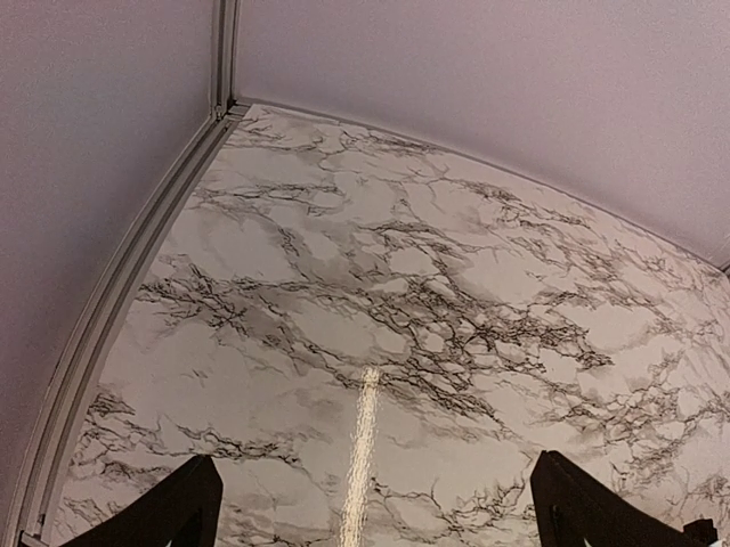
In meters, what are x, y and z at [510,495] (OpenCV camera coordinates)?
(0.126, 0.195, 0.300)

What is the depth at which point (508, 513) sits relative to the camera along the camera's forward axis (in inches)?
11.39

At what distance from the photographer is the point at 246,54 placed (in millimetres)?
501

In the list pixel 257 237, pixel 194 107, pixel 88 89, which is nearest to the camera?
pixel 88 89

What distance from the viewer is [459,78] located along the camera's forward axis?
1.663 feet

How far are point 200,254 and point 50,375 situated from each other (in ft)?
0.63

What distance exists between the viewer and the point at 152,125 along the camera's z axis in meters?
0.38

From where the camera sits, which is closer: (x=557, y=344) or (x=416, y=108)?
(x=557, y=344)

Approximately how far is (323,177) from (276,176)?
0.06 meters

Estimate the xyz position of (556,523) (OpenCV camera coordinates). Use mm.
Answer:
(47, 62, 78)

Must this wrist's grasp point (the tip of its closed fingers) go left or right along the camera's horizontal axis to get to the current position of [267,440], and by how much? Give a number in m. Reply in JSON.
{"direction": "left", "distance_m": 0.085}

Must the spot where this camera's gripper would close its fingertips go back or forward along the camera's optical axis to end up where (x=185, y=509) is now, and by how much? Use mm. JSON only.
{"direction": "back", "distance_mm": 20}

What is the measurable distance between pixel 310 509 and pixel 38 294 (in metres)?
0.29

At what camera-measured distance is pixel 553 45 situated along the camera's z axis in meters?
0.44

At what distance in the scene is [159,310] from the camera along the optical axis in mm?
320

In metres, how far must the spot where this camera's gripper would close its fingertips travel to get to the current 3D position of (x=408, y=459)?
0.23

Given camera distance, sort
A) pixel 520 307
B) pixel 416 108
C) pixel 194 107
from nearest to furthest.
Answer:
pixel 520 307 → pixel 194 107 → pixel 416 108

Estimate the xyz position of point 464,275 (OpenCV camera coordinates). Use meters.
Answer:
(0.106, -0.007, 0.435)

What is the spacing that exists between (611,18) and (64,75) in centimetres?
64.4

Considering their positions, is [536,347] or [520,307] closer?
[536,347]

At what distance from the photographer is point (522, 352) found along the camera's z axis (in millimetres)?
393

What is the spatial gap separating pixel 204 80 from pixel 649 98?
69.2 centimetres

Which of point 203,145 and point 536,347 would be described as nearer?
point 536,347

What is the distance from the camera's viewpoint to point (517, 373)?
1.238 ft

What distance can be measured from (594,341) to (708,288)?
0.47 m

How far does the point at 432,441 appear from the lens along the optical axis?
31.6 centimetres

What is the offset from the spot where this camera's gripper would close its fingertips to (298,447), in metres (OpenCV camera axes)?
(-0.061, 0.081, 0.194)
